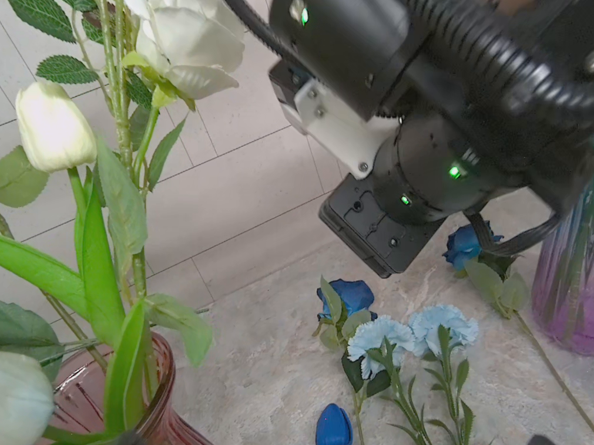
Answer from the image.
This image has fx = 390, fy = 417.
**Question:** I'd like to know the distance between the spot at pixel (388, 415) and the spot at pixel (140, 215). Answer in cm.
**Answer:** 29.0

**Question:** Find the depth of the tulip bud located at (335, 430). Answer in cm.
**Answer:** 36.6

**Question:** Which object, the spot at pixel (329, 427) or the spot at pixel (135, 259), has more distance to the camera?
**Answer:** spot at pixel (329, 427)

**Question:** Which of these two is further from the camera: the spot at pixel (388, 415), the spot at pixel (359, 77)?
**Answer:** spot at pixel (388, 415)

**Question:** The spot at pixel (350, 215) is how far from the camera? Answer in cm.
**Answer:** 21.9

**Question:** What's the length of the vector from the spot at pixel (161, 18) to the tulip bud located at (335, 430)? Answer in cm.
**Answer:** 33.6

